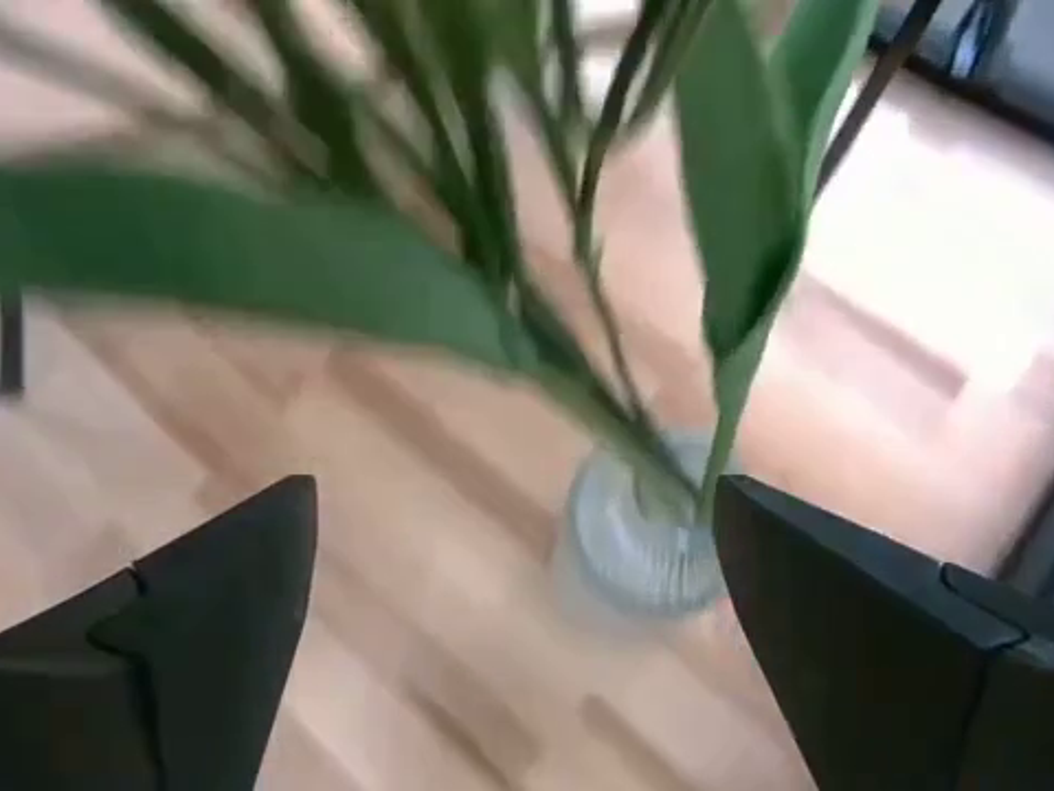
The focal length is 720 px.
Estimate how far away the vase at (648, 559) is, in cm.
29.5
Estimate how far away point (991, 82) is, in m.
0.370
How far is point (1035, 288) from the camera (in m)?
0.345
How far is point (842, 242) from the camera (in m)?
0.358
